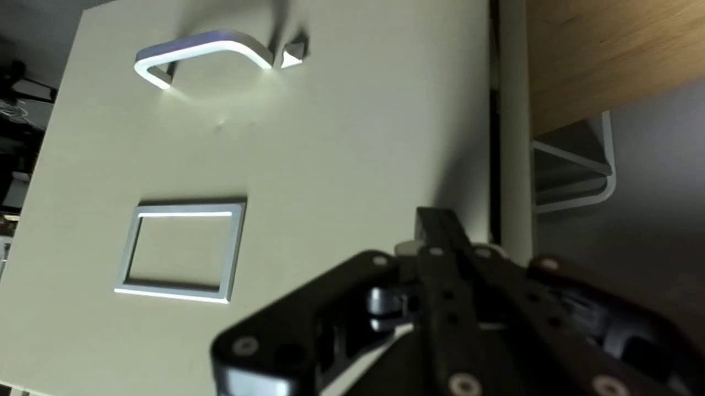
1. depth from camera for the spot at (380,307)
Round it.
12 centimeters
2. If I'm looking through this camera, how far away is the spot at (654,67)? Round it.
59 centimeters
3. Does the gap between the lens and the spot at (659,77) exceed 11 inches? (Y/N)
Y
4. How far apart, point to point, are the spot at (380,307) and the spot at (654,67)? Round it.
68 centimeters
